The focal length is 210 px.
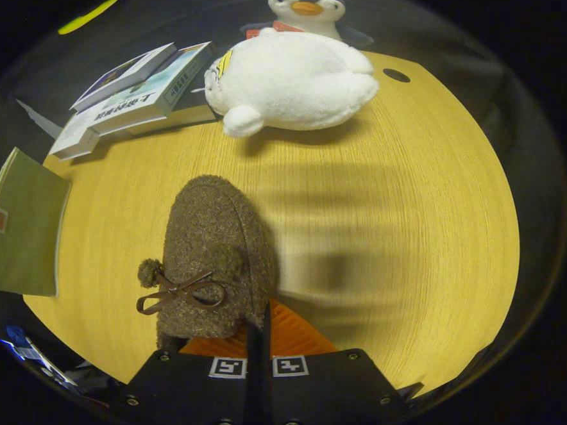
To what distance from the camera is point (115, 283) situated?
194mm

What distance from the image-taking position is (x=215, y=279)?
0.11 meters

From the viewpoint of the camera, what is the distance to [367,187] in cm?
19.6

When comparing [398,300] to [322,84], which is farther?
[398,300]

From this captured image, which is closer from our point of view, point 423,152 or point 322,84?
point 322,84

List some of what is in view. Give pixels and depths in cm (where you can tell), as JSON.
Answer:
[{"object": "white penguin plush", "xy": [292, 83], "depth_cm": 14.1}, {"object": "green book", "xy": [25, 231]}, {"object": "wooden table", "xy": [407, 237], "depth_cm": 17.8}, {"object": "brown fuzzy shoe", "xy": [219, 250]}, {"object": "small pompom", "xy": [147, 272], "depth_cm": 12.2}]

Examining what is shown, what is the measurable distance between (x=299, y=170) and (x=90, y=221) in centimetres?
31.9

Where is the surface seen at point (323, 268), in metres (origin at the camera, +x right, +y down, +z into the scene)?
(0.036, 0.057, 0.178)

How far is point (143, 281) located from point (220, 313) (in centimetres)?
7.1

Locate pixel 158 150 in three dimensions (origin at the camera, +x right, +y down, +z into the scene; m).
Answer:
(-0.172, -0.101, 0.245)

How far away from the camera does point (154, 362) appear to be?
0.05 m

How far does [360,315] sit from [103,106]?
489 mm

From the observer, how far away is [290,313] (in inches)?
4.50

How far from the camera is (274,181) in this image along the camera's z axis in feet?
0.69

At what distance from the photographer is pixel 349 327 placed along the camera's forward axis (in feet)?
0.52

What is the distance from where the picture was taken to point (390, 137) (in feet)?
0.69

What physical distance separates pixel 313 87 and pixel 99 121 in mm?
306

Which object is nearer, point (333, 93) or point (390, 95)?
point (333, 93)
